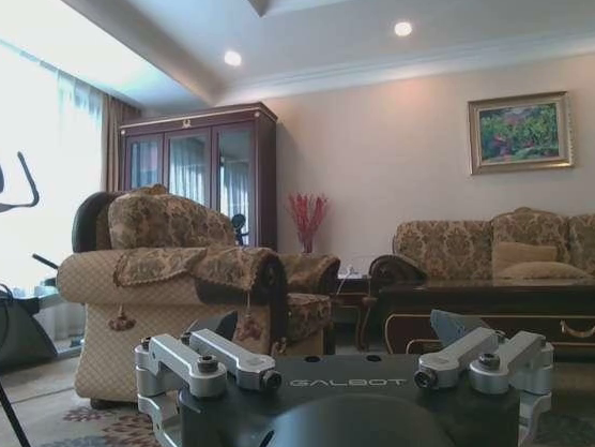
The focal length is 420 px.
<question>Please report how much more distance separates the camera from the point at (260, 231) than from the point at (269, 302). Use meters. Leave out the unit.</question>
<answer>2.0</answer>
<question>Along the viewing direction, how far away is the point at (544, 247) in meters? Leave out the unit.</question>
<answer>2.9</answer>
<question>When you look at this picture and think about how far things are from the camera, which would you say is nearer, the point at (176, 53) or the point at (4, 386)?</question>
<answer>point at (4, 386)</answer>
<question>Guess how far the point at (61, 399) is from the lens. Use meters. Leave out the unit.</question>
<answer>1.9</answer>
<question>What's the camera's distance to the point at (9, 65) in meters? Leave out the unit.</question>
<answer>3.2</answer>
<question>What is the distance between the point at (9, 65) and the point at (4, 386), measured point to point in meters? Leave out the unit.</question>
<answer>2.4</answer>
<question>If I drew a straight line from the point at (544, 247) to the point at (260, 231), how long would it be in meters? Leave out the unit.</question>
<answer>2.1</answer>
